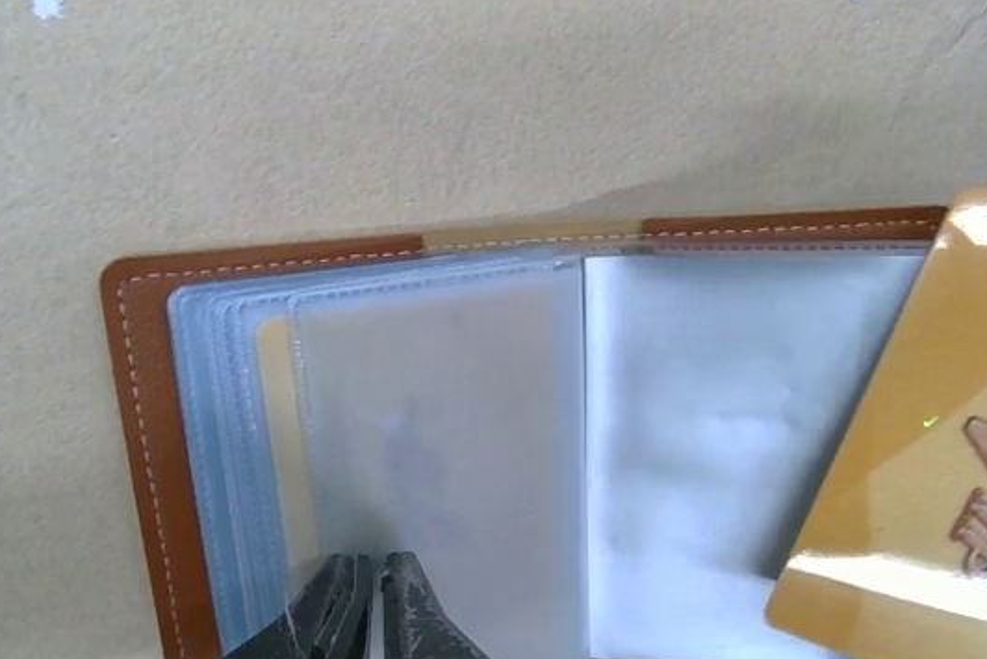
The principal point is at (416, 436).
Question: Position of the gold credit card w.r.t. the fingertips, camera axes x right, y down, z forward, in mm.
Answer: 104, -3, -13

